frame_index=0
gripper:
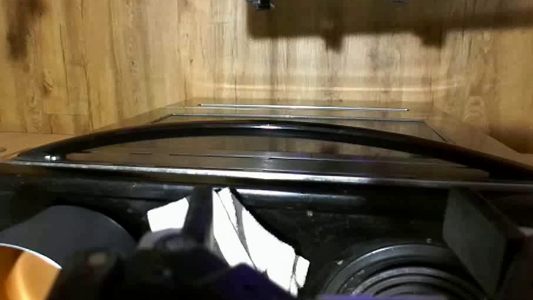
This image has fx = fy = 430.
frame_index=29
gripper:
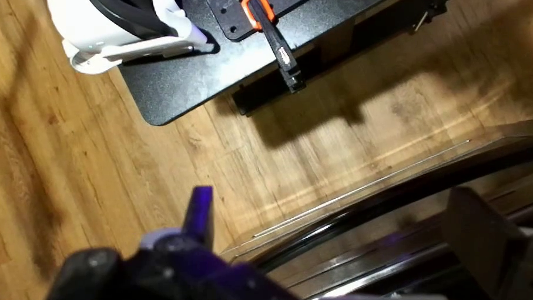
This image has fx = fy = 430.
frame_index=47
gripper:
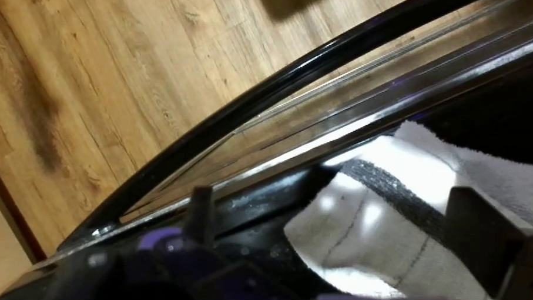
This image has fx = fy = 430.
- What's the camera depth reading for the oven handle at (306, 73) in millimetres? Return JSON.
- {"estimate_mm": 330}
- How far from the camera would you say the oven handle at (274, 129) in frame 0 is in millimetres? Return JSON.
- {"estimate_mm": 559}
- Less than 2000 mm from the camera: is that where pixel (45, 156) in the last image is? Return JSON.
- {"estimate": true}
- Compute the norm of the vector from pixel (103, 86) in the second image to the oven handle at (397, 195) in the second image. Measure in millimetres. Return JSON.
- {"estimate_mm": 1176}
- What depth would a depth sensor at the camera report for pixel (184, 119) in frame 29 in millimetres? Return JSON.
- {"estimate_mm": 1383}
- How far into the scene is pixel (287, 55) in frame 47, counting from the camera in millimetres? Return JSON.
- {"estimate_mm": 1207}
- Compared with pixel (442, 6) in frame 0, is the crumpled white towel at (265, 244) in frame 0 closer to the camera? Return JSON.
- {"estimate": true}
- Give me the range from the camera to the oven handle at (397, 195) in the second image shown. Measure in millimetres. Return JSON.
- {"estimate_mm": 433}
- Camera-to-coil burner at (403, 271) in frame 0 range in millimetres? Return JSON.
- {"estimate_mm": 503}
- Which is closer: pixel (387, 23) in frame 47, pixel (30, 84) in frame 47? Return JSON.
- {"estimate": "pixel (387, 23) in frame 47"}
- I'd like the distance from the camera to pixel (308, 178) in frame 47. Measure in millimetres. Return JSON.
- {"estimate_mm": 283}
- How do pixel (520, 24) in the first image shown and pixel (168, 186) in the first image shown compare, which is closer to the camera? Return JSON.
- {"estimate": "pixel (168, 186) in the first image shown"}
